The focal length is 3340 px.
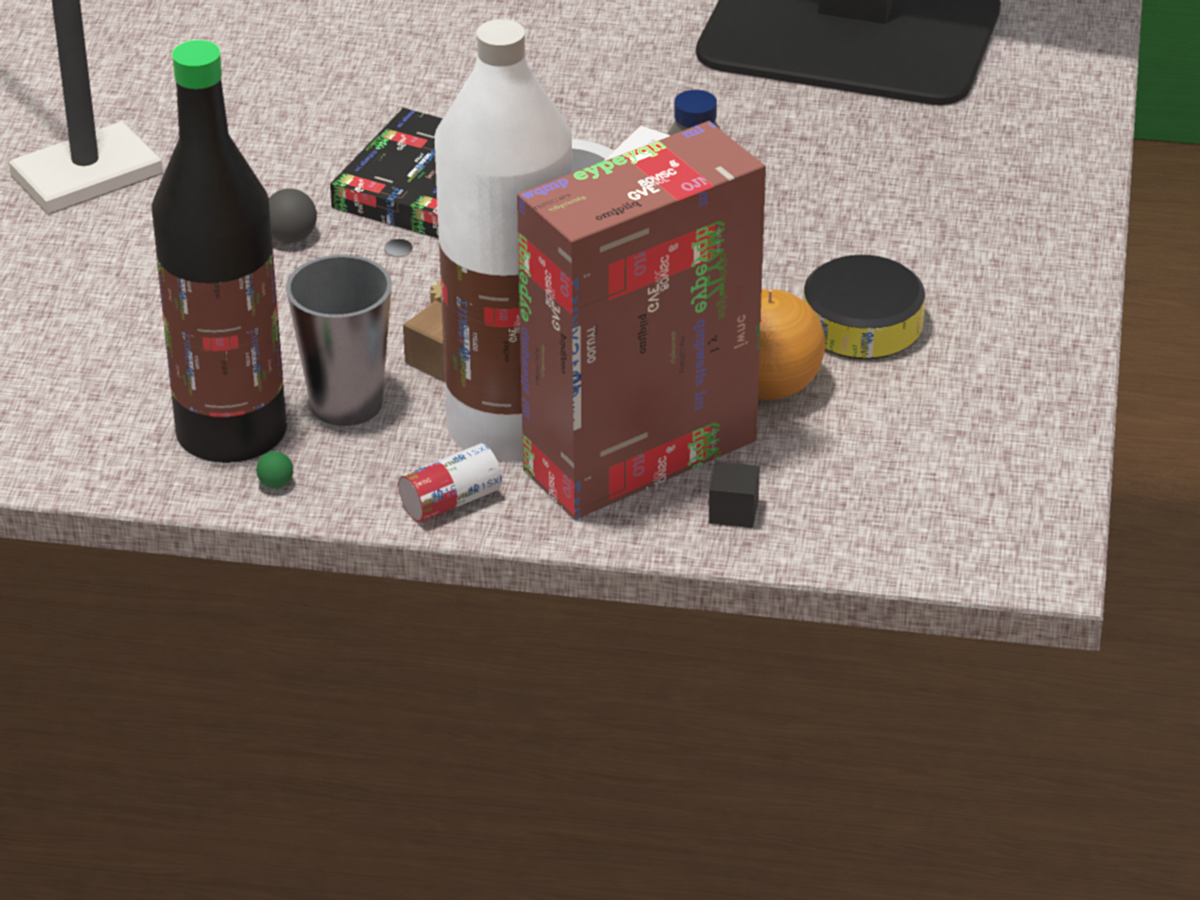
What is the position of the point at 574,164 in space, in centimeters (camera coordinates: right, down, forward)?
(-1.9, -21.1, 246.2)

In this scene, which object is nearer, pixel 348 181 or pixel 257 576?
pixel 348 181

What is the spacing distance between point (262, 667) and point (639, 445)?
1.077 meters

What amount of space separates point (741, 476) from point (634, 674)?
1.017m

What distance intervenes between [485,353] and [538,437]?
6.6 cm

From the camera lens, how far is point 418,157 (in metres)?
2.488

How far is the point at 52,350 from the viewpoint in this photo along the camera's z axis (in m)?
2.345

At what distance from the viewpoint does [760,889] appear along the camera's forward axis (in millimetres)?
2967

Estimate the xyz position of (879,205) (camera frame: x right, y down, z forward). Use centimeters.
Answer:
(20.8, -18.2, 247.9)

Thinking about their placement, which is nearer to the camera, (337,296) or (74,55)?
(337,296)

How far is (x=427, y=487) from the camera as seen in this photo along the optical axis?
2.181m

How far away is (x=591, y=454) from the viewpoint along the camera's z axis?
217.4 cm

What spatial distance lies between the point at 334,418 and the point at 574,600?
1019 millimetres

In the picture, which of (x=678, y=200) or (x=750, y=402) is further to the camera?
(x=750, y=402)

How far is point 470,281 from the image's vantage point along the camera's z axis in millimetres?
2161

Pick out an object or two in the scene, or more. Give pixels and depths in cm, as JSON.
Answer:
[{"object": "ball", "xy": [291, 215], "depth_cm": 241.7}]

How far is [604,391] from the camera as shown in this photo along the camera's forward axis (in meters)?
2.148

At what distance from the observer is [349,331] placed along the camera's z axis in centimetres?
221.7
